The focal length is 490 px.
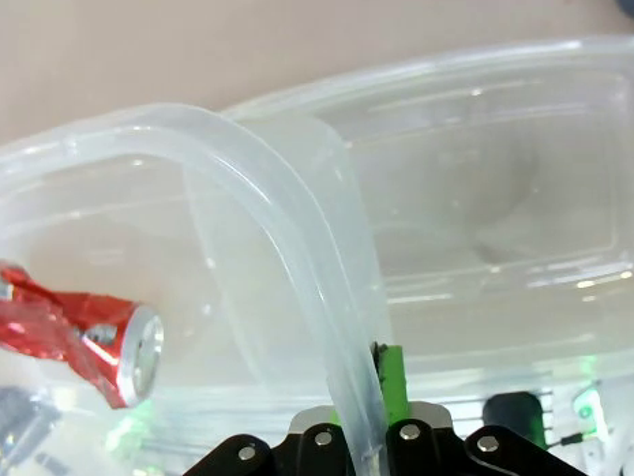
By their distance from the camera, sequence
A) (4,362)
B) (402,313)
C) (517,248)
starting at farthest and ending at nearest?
(4,362)
(402,313)
(517,248)

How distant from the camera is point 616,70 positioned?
294 millimetres

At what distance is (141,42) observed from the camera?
38.5 cm

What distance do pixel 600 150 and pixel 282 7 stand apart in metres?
0.258

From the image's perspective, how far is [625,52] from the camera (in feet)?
0.943

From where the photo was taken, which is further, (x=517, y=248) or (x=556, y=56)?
(x=517, y=248)

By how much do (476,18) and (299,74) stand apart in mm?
136

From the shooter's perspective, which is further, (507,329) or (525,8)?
(507,329)

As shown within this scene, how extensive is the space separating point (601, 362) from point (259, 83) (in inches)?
14.77

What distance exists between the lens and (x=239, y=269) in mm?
431

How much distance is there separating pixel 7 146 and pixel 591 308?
1.911ft

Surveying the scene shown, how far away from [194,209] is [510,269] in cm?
26.8

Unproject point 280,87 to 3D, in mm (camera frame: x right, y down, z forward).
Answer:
(-29, -115, 367)

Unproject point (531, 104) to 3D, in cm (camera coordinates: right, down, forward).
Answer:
(15.0, -9.7, 32.1)

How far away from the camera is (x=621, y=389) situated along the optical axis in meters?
0.456

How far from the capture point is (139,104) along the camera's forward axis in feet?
1.328

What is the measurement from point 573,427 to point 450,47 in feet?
1.520

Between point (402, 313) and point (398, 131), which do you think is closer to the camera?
point (398, 131)

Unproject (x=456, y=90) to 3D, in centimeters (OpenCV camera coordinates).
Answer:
(9.7, -10.6, 33.3)

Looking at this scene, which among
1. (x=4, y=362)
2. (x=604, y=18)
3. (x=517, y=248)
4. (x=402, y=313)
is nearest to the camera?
(x=604, y=18)

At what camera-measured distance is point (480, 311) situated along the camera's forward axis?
15.14 inches

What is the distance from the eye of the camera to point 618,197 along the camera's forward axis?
0.323 m

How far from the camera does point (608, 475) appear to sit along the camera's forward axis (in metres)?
0.412
